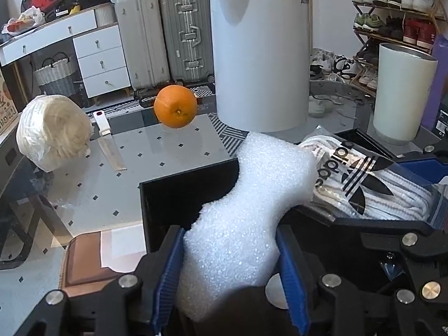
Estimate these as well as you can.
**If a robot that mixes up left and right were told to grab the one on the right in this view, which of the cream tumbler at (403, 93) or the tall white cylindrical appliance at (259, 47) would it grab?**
the tall white cylindrical appliance

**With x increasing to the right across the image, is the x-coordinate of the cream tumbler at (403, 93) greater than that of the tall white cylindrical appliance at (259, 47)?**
yes

